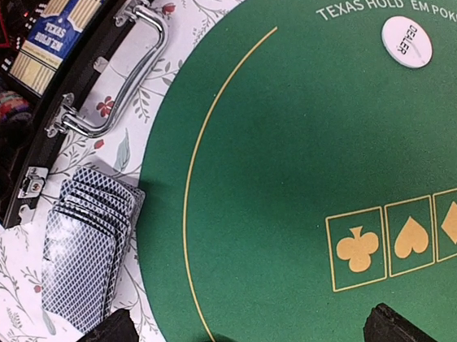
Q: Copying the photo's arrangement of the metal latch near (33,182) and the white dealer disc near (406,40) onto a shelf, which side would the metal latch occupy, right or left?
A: Left.
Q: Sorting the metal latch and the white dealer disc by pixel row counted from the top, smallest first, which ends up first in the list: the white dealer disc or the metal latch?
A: The white dealer disc.
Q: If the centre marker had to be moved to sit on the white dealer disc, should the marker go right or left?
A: Right.
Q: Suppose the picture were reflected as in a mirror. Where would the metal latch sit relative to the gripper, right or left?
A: Right.
